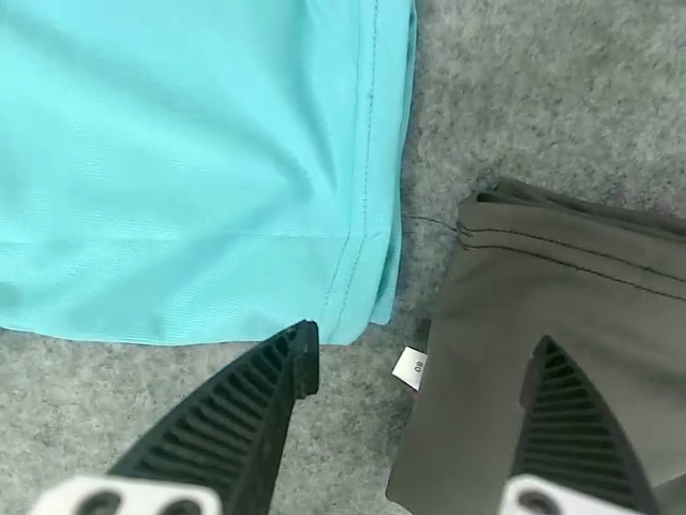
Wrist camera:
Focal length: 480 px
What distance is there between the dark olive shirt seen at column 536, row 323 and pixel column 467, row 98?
9.1 cm
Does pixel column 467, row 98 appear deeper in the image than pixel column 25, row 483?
no
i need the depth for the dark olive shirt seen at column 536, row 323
18.6 cm
